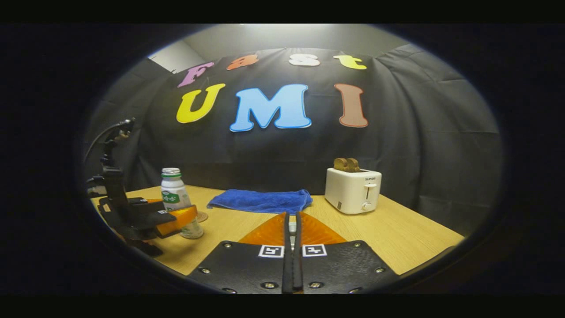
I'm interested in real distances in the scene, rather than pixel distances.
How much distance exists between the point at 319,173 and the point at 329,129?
0.224 metres

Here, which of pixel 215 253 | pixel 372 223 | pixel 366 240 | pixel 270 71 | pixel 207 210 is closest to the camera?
pixel 215 253

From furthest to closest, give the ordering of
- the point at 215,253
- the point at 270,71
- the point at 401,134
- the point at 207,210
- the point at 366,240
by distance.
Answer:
the point at 270,71, the point at 401,134, the point at 207,210, the point at 366,240, the point at 215,253

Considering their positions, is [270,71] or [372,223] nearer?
[372,223]

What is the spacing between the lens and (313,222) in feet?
0.374

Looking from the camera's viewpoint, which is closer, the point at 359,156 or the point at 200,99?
the point at 359,156

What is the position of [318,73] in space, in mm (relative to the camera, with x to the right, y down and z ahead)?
(180, -532, 580)

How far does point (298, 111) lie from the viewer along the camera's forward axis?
0.584 m

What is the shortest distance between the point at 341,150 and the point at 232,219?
20.73 inches

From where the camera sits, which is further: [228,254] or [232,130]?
[232,130]

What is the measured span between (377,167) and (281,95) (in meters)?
0.600

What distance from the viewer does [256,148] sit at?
616 mm

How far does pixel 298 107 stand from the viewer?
0.583 m

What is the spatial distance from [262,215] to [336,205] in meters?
0.249

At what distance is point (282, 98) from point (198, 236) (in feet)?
2.199

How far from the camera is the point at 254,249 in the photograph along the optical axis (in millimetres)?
67

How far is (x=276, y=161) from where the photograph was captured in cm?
61.4

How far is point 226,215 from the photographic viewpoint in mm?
388

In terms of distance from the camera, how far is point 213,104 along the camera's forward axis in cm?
63.7

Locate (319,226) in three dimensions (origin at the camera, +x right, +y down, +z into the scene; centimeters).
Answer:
(3.0, 6.2, 10.5)

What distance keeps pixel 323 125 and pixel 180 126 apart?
2.631 feet

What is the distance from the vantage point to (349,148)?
0.575 meters

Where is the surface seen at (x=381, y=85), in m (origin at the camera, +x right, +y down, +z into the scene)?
(0.534, -0.486, 0.507)
